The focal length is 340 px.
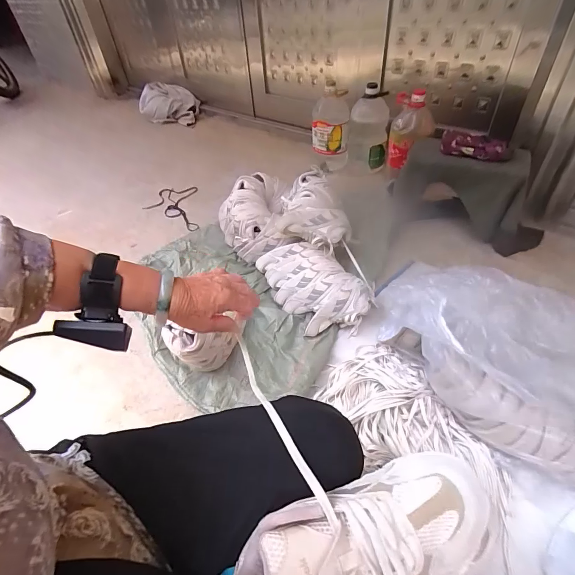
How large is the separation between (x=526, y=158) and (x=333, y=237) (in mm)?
631

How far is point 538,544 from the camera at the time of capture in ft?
1.929

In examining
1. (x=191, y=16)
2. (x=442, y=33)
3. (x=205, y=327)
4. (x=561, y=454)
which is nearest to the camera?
(x=205, y=327)

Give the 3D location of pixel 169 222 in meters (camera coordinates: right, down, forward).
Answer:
(-0.503, -0.278, 1.445)

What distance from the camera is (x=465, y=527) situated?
273 millimetres

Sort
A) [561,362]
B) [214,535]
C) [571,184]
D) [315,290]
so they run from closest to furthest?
[214,535]
[561,362]
[315,290]
[571,184]

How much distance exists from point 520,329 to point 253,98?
1956 mm

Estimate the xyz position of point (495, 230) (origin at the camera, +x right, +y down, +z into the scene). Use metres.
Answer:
(0.682, -0.188, 1.107)

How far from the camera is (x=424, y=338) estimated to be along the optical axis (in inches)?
24.47

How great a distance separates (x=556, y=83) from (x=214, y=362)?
1.366 m

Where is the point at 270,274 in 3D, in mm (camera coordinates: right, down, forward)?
(-53, -40, 1033)

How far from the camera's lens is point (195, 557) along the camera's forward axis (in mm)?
295

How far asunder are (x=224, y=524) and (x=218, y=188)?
4.698 feet

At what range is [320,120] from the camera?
1.456 m

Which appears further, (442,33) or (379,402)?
(442,33)

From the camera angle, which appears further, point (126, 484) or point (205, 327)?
point (205, 327)

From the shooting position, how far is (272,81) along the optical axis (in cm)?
187.0

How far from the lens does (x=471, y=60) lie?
1282 millimetres

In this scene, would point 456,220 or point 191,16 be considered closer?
point 456,220

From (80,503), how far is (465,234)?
1.200 meters

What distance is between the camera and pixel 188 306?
0.381 metres

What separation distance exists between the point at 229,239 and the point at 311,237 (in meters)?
0.317

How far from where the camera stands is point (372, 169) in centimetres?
148.8
